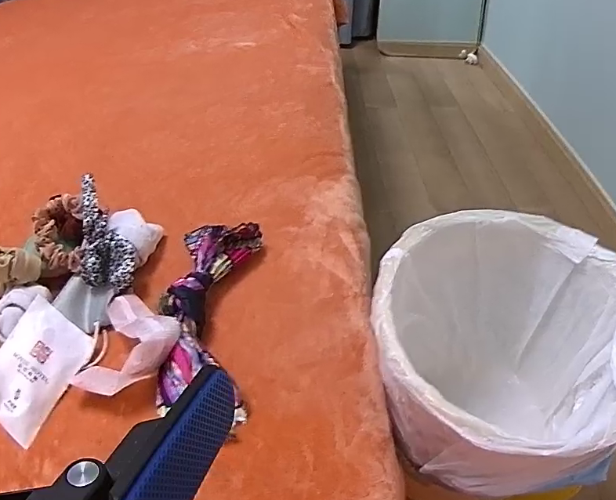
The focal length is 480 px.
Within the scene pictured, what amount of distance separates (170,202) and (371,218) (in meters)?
0.792

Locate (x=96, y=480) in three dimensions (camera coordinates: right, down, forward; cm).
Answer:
(-4.1, 4.1, 7.6)

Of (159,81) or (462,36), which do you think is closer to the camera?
(159,81)

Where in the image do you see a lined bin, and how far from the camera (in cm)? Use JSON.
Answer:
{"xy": [519, 335], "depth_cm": 51.1}

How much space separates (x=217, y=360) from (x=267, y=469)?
9.2cm

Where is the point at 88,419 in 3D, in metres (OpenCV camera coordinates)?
(-0.176, 0.127, 0.334)

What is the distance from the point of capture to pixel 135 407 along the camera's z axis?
34.1cm

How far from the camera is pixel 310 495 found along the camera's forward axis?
293 millimetres

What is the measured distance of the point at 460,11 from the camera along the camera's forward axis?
6.571ft

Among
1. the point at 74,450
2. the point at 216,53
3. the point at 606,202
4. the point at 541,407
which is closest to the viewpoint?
the point at 74,450

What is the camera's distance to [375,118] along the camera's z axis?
1625 mm

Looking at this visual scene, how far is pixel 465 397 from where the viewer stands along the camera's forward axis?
0.524 m

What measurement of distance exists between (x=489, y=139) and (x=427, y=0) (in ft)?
2.922

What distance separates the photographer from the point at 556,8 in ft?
4.442

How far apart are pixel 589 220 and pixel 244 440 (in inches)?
49.23

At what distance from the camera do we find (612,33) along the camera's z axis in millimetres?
1065

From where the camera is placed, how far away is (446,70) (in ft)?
6.443

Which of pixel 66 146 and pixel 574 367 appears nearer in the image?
pixel 574 367
